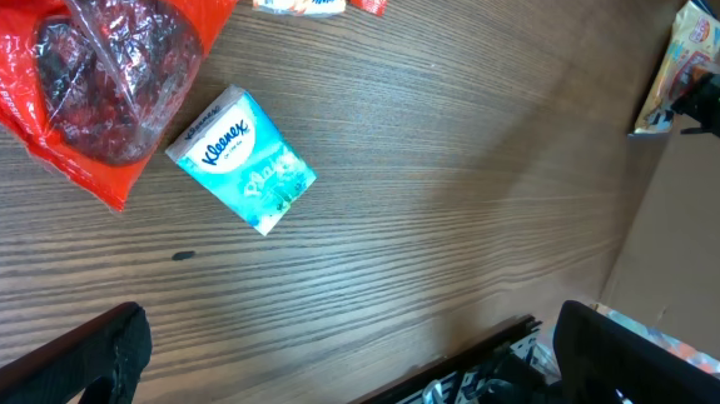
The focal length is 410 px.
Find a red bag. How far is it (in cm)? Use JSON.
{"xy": [85, 29], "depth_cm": 13.7}
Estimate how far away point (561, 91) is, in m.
0.479
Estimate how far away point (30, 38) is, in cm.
13.6
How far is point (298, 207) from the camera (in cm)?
29.1
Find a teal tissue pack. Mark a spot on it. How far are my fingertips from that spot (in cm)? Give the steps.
Where the fingertips would meet: at (348, 324), depth: about 9.5 cm
Teal tissue pack: at (233, 151), depth: about 21.1 cm
Ahead = object depth - fingertip depth = 21.1 - 9.5 = 11.6 cm
Right of the fingertips: about -6.1 cm
Down from the fingertips: about -4.8 cm
Straight-line distance = sqrt(ahead^2 + right^2 + down^2) = sqrt(11.6^2 + (-6.1)^2 + (-4.8)^2) = 14.0 cm
